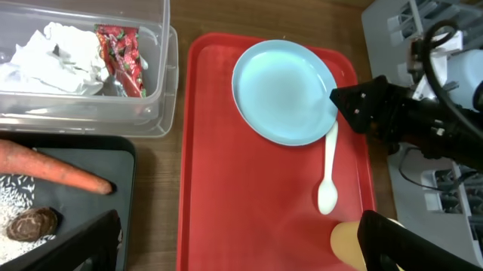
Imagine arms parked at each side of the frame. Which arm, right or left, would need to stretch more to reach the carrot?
Right.
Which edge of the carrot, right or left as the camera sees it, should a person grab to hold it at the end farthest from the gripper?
Left.
